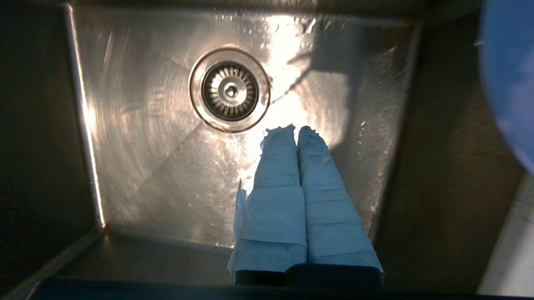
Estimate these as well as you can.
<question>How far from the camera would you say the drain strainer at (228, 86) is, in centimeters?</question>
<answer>39.4 cm</answer>
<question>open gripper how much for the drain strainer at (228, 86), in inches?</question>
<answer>4.6 in</answer>
